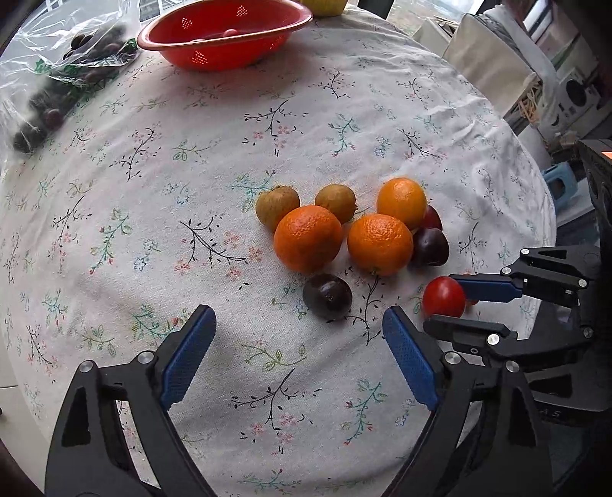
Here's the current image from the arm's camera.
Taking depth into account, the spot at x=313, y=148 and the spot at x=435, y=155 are 12cm apart.
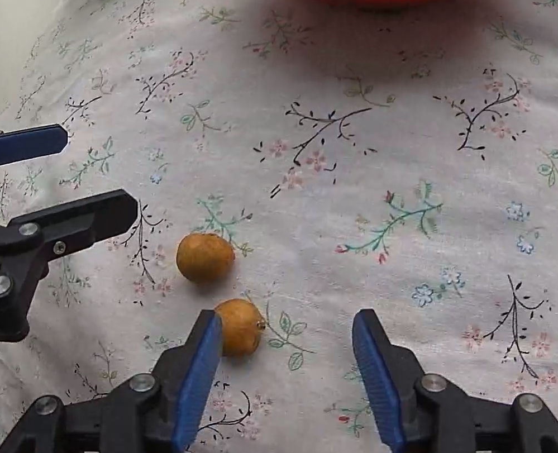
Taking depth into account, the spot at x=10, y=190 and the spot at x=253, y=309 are 27cm apart.
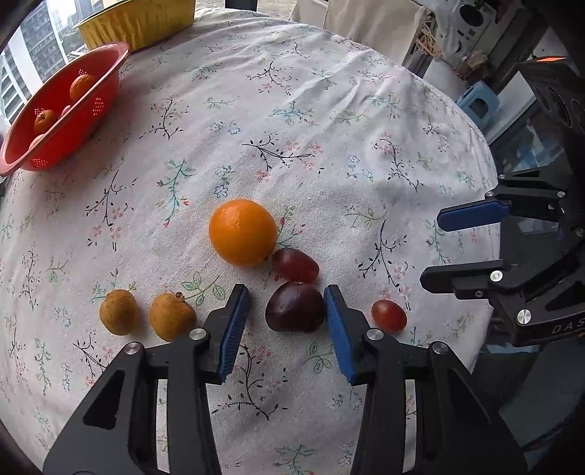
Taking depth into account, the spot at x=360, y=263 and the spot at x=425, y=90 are 32cm apart.
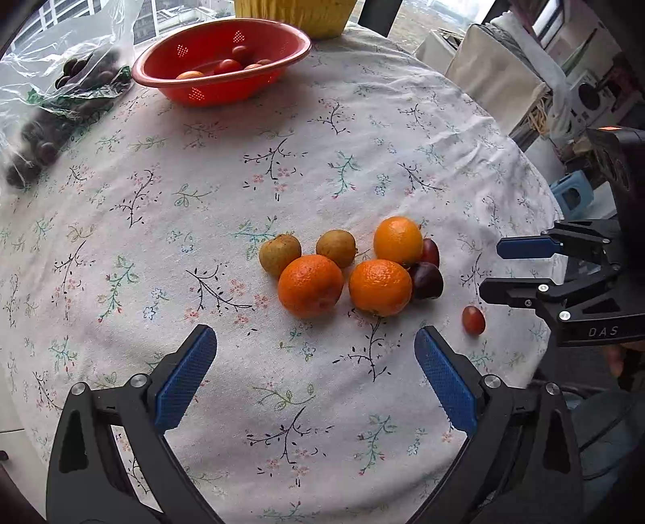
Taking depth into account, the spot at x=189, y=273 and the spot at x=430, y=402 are 20cm apart.
